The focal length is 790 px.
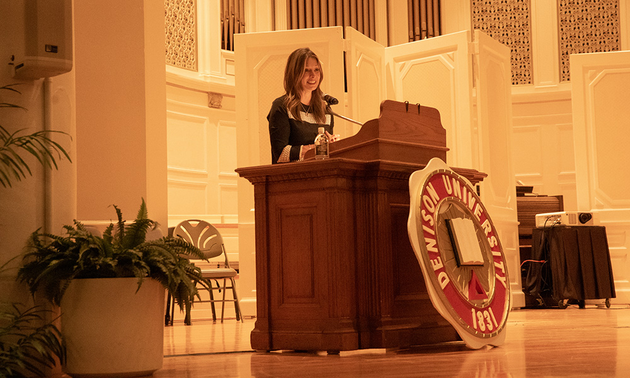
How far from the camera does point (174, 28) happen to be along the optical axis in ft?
27.3

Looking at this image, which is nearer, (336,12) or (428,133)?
(428,133)

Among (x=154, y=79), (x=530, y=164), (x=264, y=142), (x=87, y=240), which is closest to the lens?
(x=87, y=240)

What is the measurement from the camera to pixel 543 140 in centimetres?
909

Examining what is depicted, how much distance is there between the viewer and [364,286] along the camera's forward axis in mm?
3021

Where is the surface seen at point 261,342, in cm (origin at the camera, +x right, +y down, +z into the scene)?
(-21, 60, 312)

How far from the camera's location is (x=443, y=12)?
30.8 ft

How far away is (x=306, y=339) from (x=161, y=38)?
1.88m

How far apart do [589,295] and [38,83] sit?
4.84 m

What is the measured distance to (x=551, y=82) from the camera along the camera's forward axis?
906 cm

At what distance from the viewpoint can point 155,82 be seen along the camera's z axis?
4020 millimetres

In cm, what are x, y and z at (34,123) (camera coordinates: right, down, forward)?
(-93, -22, 264)

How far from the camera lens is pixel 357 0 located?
937cm

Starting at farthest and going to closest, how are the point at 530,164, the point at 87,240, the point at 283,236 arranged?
1. the point at 530,164
2. the point at 283,236
3. the point at 87,240

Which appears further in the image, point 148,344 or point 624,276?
point 624,276

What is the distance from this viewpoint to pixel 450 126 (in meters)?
6.63

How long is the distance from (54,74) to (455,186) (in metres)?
1.62

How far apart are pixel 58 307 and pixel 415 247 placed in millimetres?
1260

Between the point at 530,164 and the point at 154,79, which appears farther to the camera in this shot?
the point at 530,164

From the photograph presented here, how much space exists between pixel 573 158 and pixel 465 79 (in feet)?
10.2

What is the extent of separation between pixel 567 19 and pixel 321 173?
7034mm

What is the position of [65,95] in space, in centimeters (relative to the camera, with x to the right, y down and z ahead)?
(-86, -32, 275)

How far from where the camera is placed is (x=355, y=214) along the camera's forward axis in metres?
3.04
